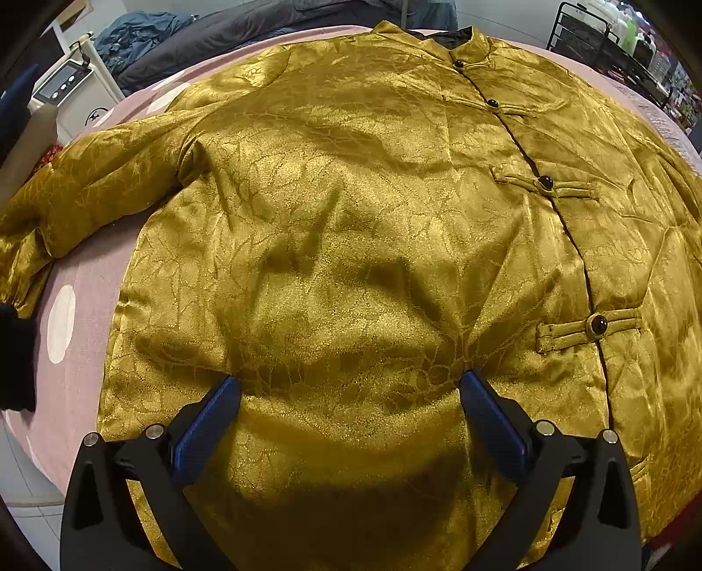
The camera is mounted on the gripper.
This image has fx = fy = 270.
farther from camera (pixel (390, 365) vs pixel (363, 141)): pixel (363, 141)
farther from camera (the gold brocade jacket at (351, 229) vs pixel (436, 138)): pixel (436, 138)
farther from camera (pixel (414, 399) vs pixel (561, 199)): pixel (561, 199)
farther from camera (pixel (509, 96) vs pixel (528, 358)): pixel (509, 96)
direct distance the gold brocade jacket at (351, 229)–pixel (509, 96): 210 mm
